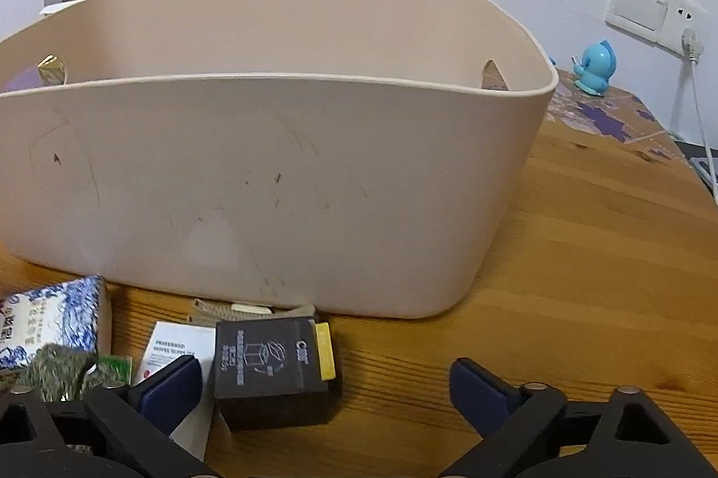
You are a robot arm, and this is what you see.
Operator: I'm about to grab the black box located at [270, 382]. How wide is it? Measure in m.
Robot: 0.044 metres
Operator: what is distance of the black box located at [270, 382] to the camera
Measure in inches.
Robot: 5.5 inches
